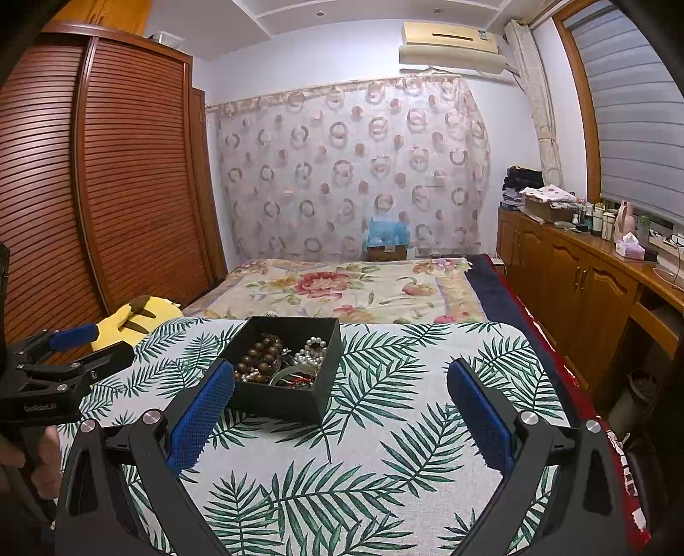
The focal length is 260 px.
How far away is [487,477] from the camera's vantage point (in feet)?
0.526

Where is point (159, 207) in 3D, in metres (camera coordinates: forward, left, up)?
(0.962, 0.836, 0.376)

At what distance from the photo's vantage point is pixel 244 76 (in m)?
1.678

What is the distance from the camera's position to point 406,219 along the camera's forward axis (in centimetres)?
204.8

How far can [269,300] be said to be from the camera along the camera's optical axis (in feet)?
3.831

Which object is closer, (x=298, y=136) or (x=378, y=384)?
(x=378, y=384)

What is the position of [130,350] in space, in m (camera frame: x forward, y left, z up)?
(0.134, 0.144, -0.042)

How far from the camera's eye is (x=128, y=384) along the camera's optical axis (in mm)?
301

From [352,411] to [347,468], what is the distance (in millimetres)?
71

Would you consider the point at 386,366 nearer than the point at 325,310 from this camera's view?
Yes

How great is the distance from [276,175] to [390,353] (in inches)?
81.45

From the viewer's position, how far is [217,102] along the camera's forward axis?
1797mm

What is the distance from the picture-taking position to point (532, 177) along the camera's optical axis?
148.2cm

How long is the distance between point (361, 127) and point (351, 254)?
1.074 m

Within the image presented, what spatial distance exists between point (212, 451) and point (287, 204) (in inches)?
83.61

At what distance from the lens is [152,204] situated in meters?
0.920

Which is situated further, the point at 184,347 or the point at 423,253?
the point at 423,253
